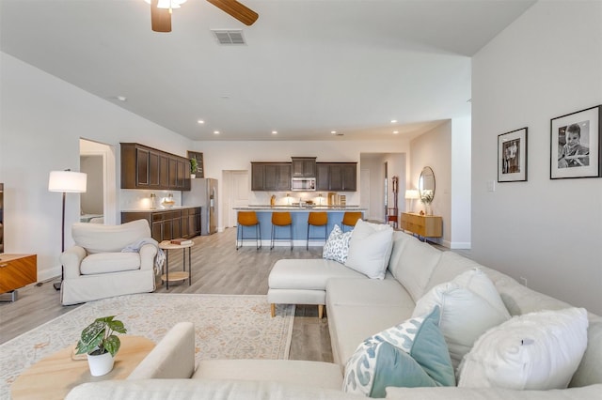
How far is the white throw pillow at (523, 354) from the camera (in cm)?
72.8
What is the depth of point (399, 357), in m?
0.803
